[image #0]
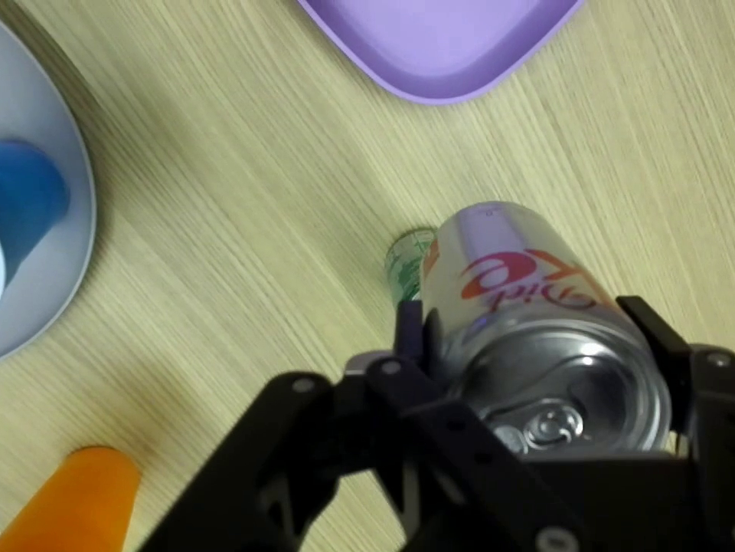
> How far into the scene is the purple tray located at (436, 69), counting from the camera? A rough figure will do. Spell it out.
Three hundred sixty millimetres.
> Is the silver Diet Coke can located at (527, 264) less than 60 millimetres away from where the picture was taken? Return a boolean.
False
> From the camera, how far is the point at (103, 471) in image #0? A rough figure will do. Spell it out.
Four hundred seventeen millimetres.
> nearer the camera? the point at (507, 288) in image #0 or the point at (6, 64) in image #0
The point at (507, 288) in image #0.
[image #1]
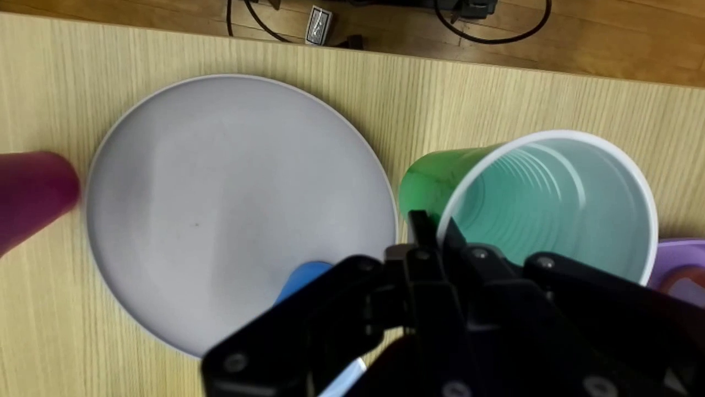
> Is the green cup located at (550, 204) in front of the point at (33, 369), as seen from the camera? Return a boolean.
True
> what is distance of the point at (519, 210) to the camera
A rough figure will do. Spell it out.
Two hundred thirty-three millimetres.
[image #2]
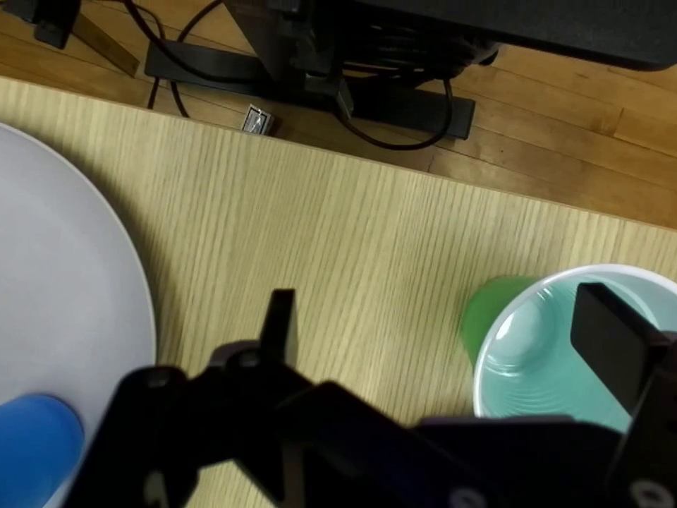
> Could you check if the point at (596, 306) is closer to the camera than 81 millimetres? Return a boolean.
False
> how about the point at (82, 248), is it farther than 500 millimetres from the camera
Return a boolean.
False
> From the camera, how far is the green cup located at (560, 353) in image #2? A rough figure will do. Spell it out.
Two hundred ninety-two millimetres.
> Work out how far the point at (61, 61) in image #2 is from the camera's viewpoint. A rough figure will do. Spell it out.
One thousand one hundred forty-three millimetres.
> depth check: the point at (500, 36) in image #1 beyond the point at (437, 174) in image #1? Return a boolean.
True
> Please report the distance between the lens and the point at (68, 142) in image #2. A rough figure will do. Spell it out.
Three hundred thirteen millimetres.
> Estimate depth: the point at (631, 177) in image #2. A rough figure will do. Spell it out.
One thousand seventy-three millimetres.
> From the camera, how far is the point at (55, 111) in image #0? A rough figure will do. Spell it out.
Three hundred fifty-five millimetres.
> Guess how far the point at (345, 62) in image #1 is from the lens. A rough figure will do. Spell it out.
Three hundred twenty-seven millimetres.
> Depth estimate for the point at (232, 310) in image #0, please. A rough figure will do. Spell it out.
Four hundred twelve millimetres.
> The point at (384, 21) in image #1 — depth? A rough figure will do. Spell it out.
One thousand fifty-three millimetres.
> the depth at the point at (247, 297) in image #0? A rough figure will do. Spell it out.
Four hundred nine millimetres.
